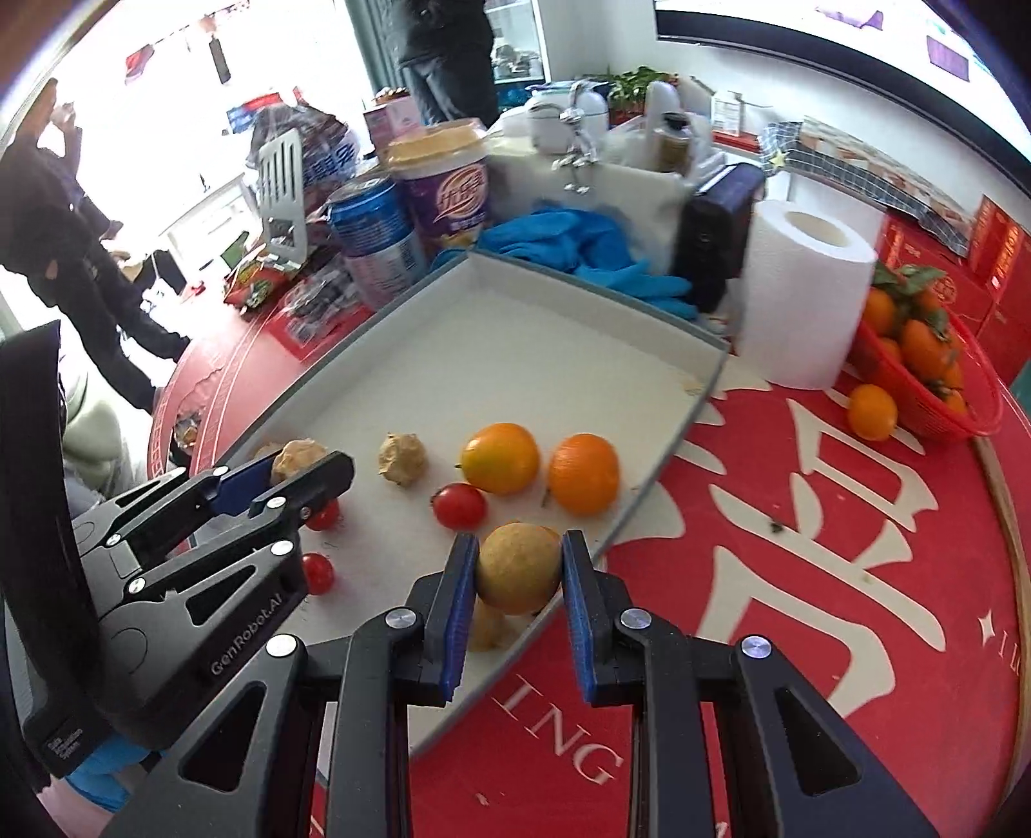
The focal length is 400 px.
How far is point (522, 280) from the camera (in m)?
0.271
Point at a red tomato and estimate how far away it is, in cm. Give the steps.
Position in the image: (459, 507)
Edges: (441, 489), (478, 526)
Span in the image = √((478 − 441)² + (526 − 489)²) = 52 px
Physical span ≈ 2.4 cm
Distance = focal length × physical span / span in the image = 400 × 2.4 / 52 = 18.5 cm
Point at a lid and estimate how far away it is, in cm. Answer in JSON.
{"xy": [459, 135], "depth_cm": 22.4}
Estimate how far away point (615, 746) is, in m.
0.125
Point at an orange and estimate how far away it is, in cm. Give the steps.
Position in the image: (585, 463)
Edges: (583, 434), (583, 516)
Span in the image = 516 − 434 = 82 px
Physical span ≈ 3.6 cm
Distance = focal length × physical span / span in the image = 400 × 3.6 / 82 = 17.6 cm
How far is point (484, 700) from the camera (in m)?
0.145
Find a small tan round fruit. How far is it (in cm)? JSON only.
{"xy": [520, 557], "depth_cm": 10.6}
